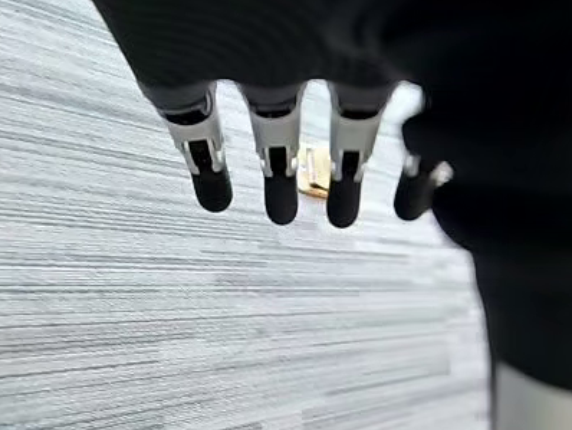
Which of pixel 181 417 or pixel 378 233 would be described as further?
pixel 378 233

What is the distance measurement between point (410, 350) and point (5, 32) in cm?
79.8

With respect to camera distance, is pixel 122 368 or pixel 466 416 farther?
pixel 466 416

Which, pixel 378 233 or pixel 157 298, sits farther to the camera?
pixel 378 233

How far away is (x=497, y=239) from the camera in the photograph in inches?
2.39

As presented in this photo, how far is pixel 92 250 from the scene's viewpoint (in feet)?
2.026

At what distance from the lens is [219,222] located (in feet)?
2.373

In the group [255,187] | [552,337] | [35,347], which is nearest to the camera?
[552,337]

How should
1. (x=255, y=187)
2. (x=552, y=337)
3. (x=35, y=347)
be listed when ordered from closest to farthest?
(x=552, y=337)
(x=35, y=347)
(x=255, y=187)

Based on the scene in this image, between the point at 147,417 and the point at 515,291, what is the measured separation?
0.622 m

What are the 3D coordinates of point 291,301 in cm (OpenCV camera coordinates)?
(0.8, 14.5, 75.2)

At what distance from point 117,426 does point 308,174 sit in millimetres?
505

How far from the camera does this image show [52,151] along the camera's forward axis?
62.8 centimetres

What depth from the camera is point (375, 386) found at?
800 mm

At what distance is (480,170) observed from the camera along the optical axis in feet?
0.195

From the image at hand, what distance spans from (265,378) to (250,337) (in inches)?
2.75

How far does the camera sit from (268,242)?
762 millimetres

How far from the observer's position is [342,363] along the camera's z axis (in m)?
0.773

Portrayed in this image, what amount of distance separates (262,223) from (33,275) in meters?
0.324

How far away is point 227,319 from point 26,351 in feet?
0.813

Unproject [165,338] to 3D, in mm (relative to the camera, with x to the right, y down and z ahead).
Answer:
(-164, 171, 629)

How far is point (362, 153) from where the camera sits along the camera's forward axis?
159mm

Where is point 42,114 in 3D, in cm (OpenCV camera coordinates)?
(-29.5, -11.8, 63.5)
